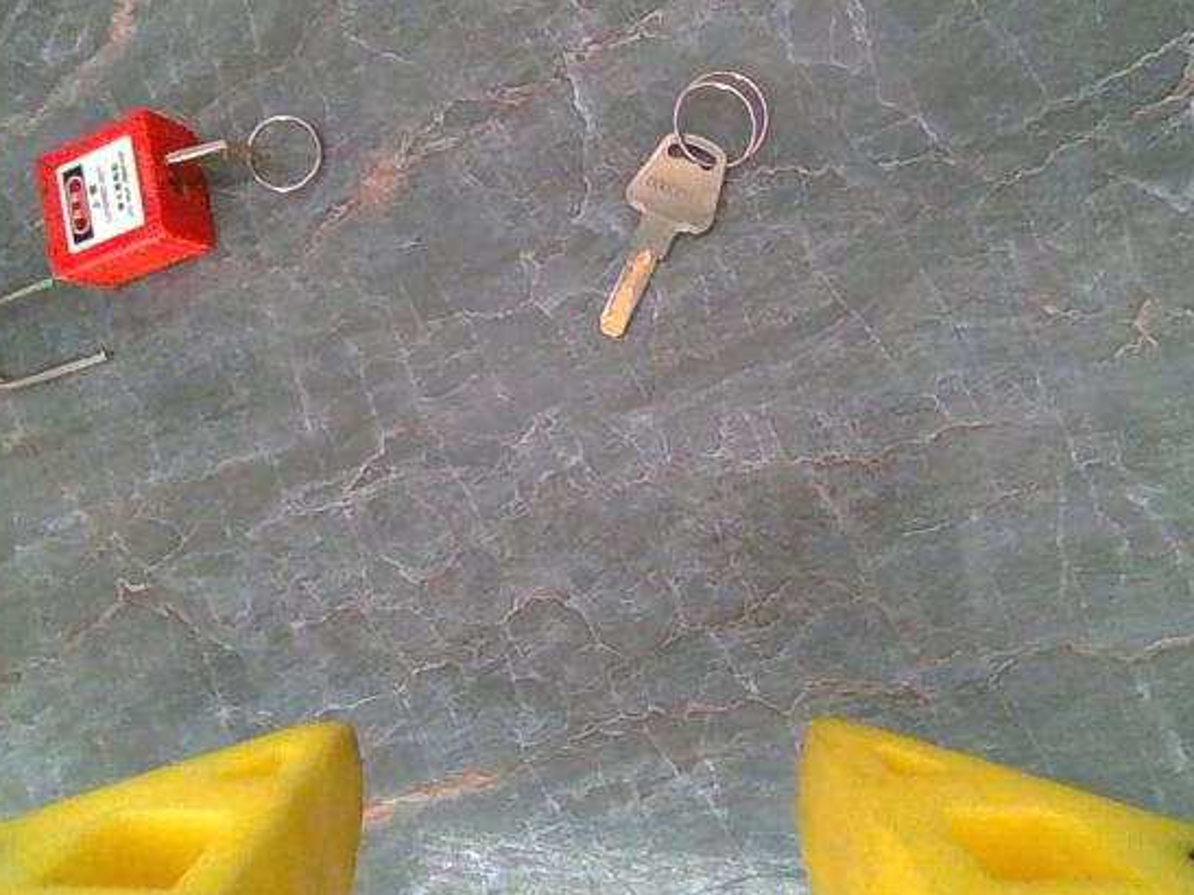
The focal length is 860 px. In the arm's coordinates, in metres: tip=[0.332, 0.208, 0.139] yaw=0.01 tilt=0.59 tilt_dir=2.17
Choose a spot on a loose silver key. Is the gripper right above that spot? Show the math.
Loose silver key: at (660, 217)
Spot straight below the gripper: (752, 597)
Error right in the image ≈ -0.022 m
Error up in the image ≈ 0.094 m
Image right, in the arm's axes = (cos(yaw), sin(yaw)) = (cos(0.01), sin(0.01)) = (1.000, 0.010)
Image up, in the arm's axes = (-sin(yaw), cos(yaw)) = (-0.010, 1.000)
Move = error right · image right + error up · image up = -0.022 · (1.000, 0.010) + 0.094 · (-0.010, 1.000) = (-0.023, 0.094) m
Target = tip + move = (0.332, 0.208) + (-0.023, 0.094) = (0.309, 0.302) m
Distance to move = √((-0.023)² + 0.094²) = 0.097 m
Lined up (within 0.02 m)? 0.097 ≥ 0.02, so no
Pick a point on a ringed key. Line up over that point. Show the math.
Ringed key: at (273, 151)
Spot straight below the gripper: (752, 597)
Error right in the image ≈ -0.138 m
Error up in the image ≈ 0.125 m
Image right, in the arm's axes = (cos(yaw), sin(yaw)) = (cos(0.01), sin(0.01)) = (1.000, 0.010)
Image up, in the arm's axes = (-sin(yaw), cos(yaw)) = (-0.010, 1.000)
Move = error right · image right + error up · image up = -0.138 · (1.000, 0.010) + 0.125 · (-0.010, 1.000) = (-0.139, 0.124) m
Target = tip + move = (0.332, 0.208) + (-0.139, 0.124) = (0.193, 0.332) m
Distance to move = √((-0.139)² + 0.124²) = 0.186 m
Lined up to begin with (within 0.02 m)? 0.186 ≥ 0.02, so no
